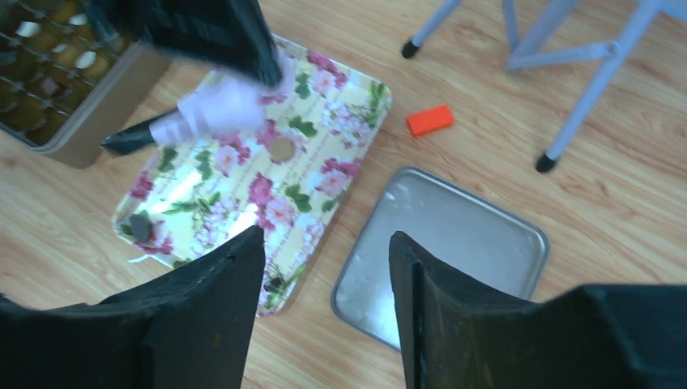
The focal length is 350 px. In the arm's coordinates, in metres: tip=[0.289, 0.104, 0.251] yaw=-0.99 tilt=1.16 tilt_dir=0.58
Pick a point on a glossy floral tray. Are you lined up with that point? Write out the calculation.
Glossy floral tray: at (211, 190)
Going straight down, the gripper lands at: (338, 270)
Error right in the image ≈ -0.144 m
Error up in the image ≈ 0.090 m
Image right, in the arm's axes = (cos(yaw), sin(yaw)) = (cos(-0.99), sin(-0.99)) = (0.549, -0.836)
Image up, in the arm's axes = (-sin(yaw), cos(yaw)) = (0.836, 0.549)
Move = error right × image right + error up × image up = -0.144 × (0.549, -0.836) + 0.090 × (0.836, 0.549) = (-0.004, 0.170) m
New position = tip + move = (0.289, 0.104) + (-0.004, 0.170) = (0.285, 0.274) m
Distance to move = √((-0.004)² + 0.170²) = 0.170 m
Lined up (within 0.02 m)? 0.170 ≥ 0.02, so no
